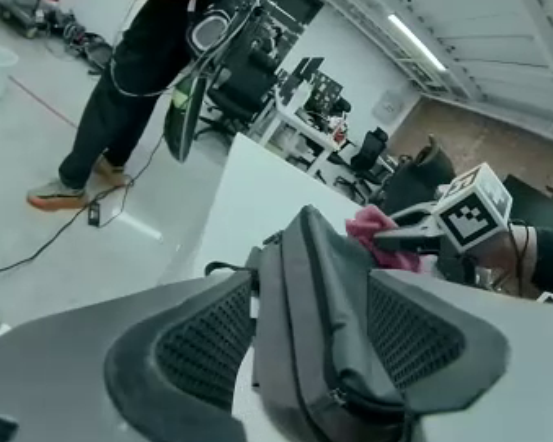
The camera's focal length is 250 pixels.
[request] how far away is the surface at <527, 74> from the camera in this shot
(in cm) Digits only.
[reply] 173.5
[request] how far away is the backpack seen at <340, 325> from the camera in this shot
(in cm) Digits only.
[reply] 20.5
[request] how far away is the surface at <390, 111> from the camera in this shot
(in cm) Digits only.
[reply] 450.2
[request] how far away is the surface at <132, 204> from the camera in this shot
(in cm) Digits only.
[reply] 133.2
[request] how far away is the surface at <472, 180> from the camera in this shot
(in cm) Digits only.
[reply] 24.0
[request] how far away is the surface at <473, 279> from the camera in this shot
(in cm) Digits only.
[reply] 28.7
